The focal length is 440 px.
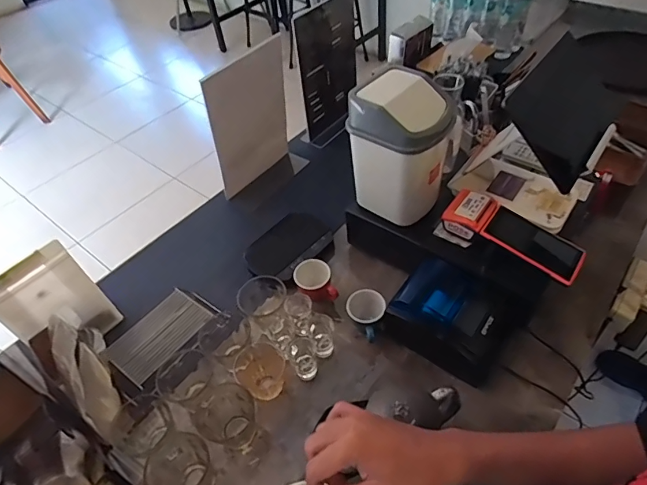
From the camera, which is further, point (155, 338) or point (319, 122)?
point (319, 122)

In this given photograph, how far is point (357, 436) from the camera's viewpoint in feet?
1.246

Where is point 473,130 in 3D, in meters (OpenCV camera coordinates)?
(0.289, -0.217, 0.830)

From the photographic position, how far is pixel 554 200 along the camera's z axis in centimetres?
72.5

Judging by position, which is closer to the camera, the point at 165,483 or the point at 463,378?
the point at 165,483

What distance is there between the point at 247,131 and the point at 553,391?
730 millimetres

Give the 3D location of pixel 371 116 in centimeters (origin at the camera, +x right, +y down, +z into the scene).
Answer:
(7.0, -18.0, 62.5)

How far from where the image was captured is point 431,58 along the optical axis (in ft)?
3.765

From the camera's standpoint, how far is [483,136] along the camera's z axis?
781 mm

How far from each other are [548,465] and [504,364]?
0.306m

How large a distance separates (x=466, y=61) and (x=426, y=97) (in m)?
0.267

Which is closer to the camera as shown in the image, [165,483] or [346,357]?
[165,483]

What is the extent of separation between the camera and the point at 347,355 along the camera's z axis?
77.1cm

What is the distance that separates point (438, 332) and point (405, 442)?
0.267 metres

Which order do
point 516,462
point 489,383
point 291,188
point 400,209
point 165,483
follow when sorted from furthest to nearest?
point 291,188, point 400,209, point 489,383, point 165,483, point 516,462

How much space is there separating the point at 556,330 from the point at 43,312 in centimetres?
81.6

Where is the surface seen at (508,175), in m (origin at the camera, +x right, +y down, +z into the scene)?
(0.338, -0.122, 0.785)

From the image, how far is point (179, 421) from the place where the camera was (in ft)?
2.240

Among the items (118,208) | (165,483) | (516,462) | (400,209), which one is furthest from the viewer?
(118,208)

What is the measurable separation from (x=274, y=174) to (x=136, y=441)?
60.1 centimetres

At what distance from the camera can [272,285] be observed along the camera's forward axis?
2.475 ft

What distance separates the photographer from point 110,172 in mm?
2650

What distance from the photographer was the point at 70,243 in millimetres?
2360
